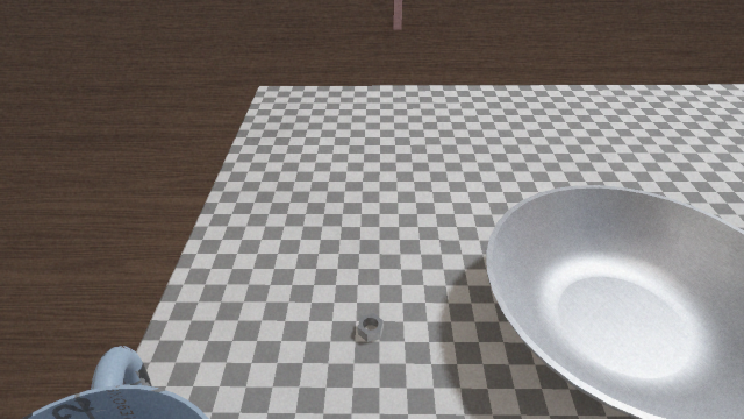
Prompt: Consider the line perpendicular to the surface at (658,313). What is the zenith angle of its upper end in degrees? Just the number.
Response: 0

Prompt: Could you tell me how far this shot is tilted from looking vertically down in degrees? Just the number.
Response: 50

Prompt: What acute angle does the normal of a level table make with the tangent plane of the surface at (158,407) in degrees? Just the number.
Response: 3

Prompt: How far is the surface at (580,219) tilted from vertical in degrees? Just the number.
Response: 40

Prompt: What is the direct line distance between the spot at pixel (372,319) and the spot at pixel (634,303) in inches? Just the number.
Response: 5.9

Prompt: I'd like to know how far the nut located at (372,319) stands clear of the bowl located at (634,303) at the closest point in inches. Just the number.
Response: 2.5

